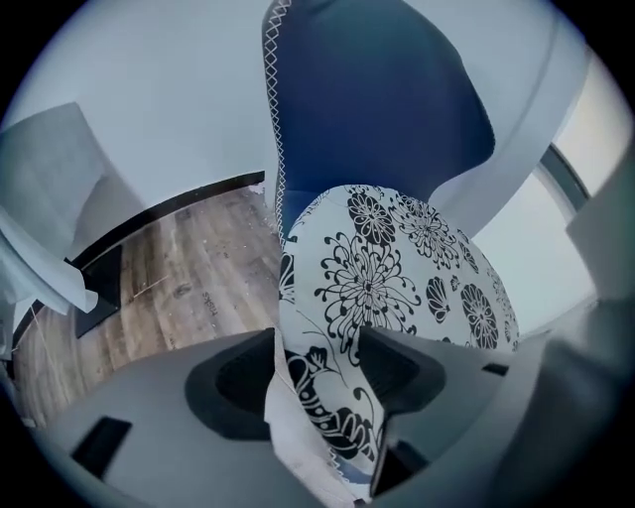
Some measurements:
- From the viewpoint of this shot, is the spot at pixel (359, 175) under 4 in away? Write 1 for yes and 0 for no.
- 0
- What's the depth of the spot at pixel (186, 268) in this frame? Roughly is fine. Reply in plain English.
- About 22 in from the camera.
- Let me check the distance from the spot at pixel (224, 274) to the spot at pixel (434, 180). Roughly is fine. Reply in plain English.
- I get 31 in.
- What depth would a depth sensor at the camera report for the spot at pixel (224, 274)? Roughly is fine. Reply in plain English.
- It's 24 in away.
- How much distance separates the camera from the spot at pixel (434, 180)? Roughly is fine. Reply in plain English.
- 10 in from the camera.
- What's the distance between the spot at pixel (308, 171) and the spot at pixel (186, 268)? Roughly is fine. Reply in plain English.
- Estimated: 28 in.
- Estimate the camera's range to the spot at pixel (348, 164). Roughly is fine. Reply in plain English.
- Its depth is about 8 in.
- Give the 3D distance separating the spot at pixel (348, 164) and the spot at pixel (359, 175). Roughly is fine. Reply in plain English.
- About 1 in.
